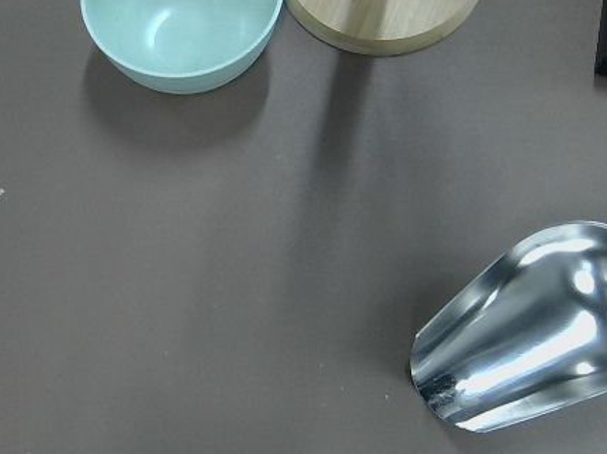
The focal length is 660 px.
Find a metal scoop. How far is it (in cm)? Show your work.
Position in the image: (570, 314)
Edges: (524, 239), (581, 399)
Size in pixels = √((581 − 524)² + (399 − 239)²) = 170 px
Real size ≈ 9.7 cm
Distance = focal length × real size ÷ size in pixels = 660 × 9.7 ÷ 170 = 37.7 cm
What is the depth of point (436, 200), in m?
0.442
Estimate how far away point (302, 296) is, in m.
0.430
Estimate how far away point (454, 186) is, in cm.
44.4
